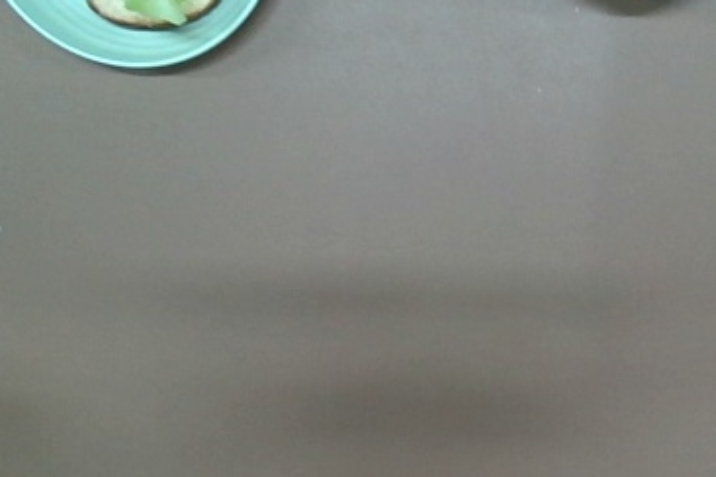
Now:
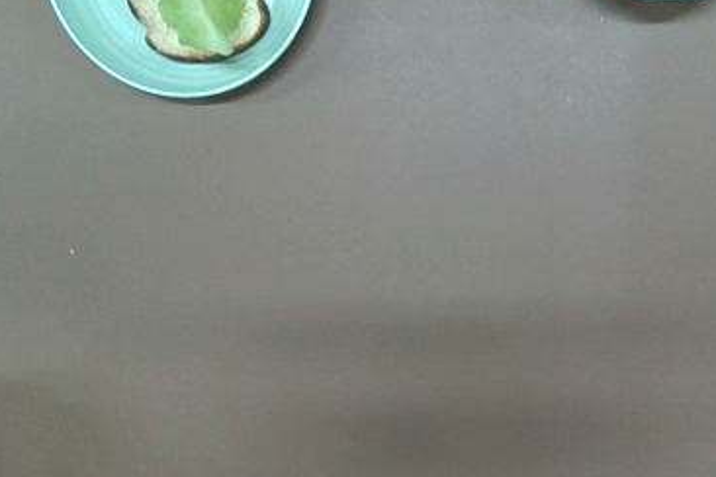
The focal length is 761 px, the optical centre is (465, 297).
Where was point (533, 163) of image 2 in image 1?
[500, 154]
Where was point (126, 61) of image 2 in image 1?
[63, 23]
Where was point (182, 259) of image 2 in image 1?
[123, 240]
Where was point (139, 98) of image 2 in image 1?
[78, 65]
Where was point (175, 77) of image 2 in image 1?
[119, 44]
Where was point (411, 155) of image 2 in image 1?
[373, 140]
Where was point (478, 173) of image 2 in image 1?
[443, 162]
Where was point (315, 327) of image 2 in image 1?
[266, 317]
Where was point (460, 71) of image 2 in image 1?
[428, 54]
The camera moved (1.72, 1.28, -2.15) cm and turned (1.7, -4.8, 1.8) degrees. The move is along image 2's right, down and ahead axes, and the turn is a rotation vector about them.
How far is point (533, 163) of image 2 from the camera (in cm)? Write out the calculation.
In image 1: (500, 154)
Lens distortion: small
Without the rotation = (500, 154) rotated by (-1.7, 4.8, -1.8) degrees = (560, 174)
Parallax in x = 560 - 533 = 27 px
Pixels from centre = 560 - 465 = 95 px
Depth = (focal length * move right - pixels from centre * move ahead) / parallax = (761 * 1.72 - 95 * (-2.15)) / 27 = (1308.92 - (-204.25)) / 27 = 1513.17 / 27 = 56.0 cm
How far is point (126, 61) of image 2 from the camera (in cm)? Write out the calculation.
In image 1: (63, 23)
Lens distortion: small
Without the rotation = (63, 23) rotated by (-1.7, 4.8, -1.8) degrees = (137, 70)
Parallax in x = 137 - 126 = 11 px
Pixels from centre = 137 - 465 = -328 px
Depth = (focal length * move right - pixels from centre * move ahead) / parallax = (761 * 1.72 - (-328) * (-2.15)) / 11 = (1308.92 - 705.2) / 11 = 603.72 / 11 = 54.9 cm
